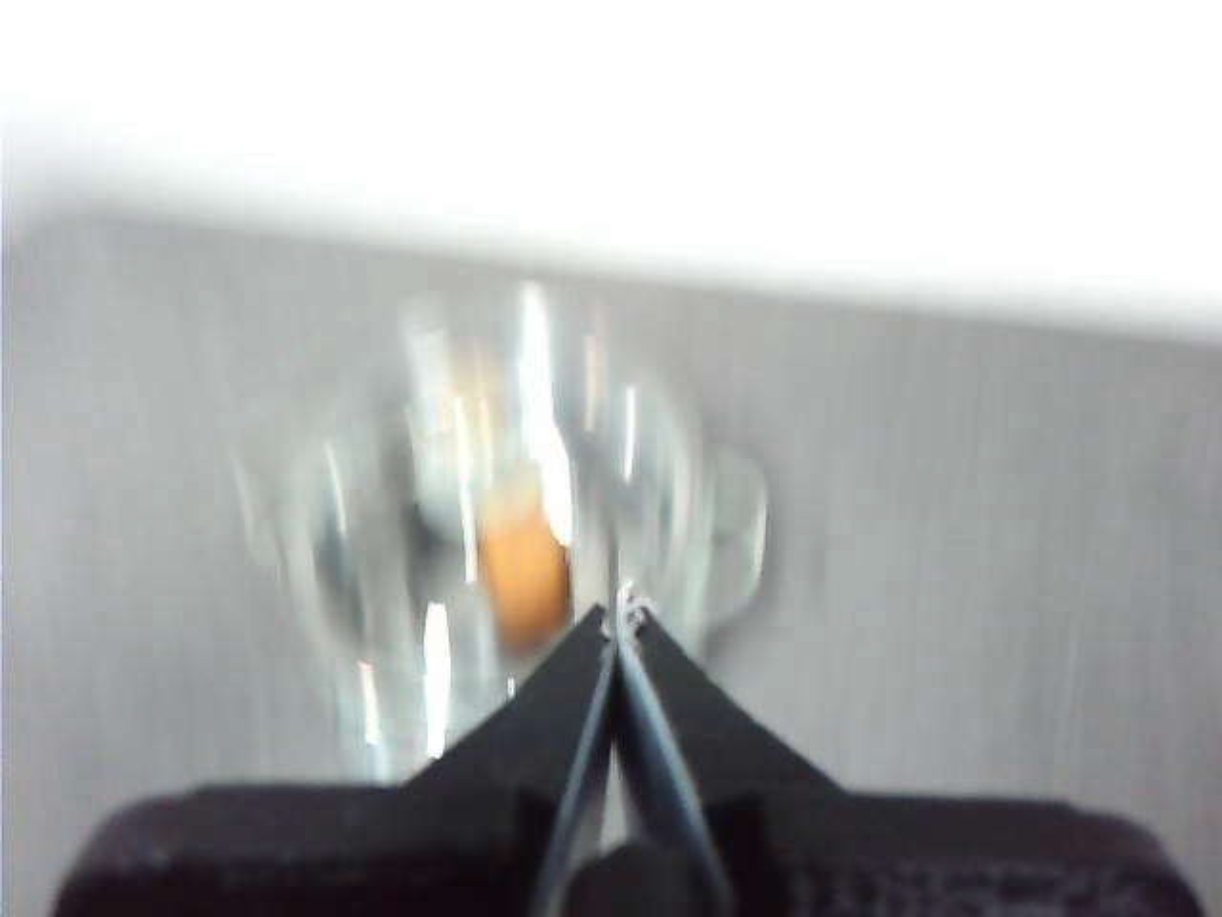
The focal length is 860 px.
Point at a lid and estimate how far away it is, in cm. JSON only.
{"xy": [373, 554], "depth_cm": 54.5}
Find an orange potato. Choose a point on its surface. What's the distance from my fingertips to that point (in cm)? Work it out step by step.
Where the fingertips would meet: pixel (625, 622), depth ≈ 13.4 cm
Orange potato: pixel (520, 554), depth ≈ 49.7 cm
Forward = object depth − fingertip depth = 49.7 − 13.4 = 36.3 cm
Right of the fingertips ≈ -6.1 cm
Down from the fingertips ≈ 3.1 cm
Straight-line distance = √(forward² + right² + down²) = √(36.3² + (-6.1)² + 3.1²) = 36.9 cm
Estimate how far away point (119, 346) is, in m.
0.767
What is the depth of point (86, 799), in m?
0.507
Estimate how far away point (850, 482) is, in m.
0.639
